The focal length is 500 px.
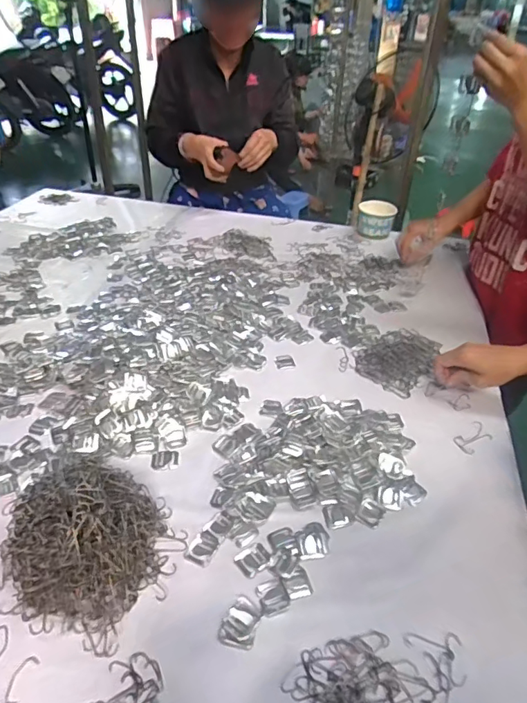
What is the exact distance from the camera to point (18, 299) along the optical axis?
980mm

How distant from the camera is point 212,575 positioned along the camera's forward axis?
1.773 feet

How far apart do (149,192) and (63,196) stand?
3.579ft

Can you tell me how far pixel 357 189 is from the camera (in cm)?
257.2

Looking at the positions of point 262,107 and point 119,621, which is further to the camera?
point 262,107

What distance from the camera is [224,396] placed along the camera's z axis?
2.485 feet

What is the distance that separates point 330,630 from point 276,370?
16.54 inches

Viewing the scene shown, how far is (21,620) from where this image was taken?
0.496 m

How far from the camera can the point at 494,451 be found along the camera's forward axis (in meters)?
0.689

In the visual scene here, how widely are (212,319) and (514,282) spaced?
56.2 centimetres

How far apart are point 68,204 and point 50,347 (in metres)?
0.703

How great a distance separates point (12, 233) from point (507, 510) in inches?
47.37

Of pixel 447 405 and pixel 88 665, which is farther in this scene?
pixel 447 405

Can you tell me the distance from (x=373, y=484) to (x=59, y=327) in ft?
2.054

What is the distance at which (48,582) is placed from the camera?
476 mm

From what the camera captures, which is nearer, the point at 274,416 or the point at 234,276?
the point at 274,416

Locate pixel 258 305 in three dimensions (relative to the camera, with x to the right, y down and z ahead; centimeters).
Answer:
(-1.0, -9.0, 97.9)

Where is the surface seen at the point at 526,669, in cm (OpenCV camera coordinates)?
(24.6, 29.7, 46.7)

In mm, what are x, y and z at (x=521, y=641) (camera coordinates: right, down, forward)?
(251, 283, 487)

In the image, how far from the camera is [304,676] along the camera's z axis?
46.3cm

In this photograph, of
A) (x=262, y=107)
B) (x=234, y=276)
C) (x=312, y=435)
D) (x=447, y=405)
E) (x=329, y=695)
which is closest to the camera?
(x=329, y=695)

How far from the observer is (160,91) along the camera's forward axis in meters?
1.438

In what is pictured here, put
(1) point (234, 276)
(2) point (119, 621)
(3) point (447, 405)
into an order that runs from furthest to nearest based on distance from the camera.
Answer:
(1) point (234, 276) → (3) point (447, 405) → (2) point (119, 621)
